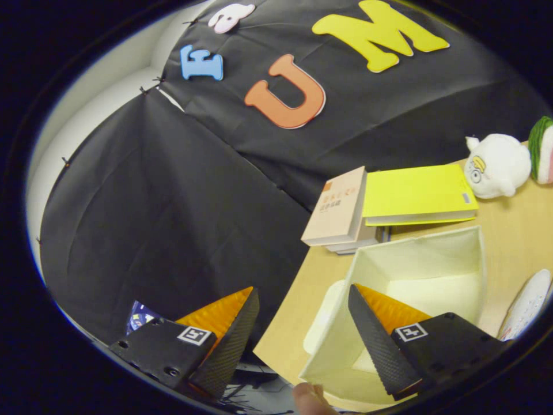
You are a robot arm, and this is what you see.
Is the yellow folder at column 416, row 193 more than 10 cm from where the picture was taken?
yes
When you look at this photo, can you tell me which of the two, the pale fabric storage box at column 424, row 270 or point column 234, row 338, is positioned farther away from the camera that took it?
The more distant is the pale fabric storage box at column 424, row 270.
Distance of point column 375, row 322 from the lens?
Around 7.4 cm.
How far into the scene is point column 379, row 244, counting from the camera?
Maybe 24.5 cm.
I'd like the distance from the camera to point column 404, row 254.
It's about 23.1 cm away.
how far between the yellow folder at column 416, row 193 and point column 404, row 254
Looks like 19.5 cm.
